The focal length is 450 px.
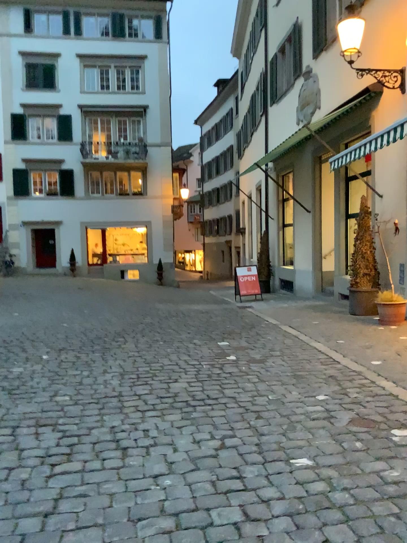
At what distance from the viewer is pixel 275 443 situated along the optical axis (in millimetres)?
2932

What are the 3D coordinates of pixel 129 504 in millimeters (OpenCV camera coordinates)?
(-366, 1194, 2244)

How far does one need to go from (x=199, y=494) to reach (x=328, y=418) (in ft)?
4.58

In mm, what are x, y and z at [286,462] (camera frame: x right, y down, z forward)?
(497, 1170, 2672)

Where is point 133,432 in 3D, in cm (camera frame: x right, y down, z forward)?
(-48, 116, 311)

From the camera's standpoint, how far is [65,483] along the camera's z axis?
244 centimetres

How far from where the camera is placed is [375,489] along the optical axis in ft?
7.73

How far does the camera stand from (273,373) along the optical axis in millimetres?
4531

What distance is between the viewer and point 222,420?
132 inches

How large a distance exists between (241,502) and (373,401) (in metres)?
1.87

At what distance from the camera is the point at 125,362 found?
489 cm

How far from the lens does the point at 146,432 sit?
10.2ft

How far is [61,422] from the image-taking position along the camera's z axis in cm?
330

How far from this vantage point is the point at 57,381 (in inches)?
166
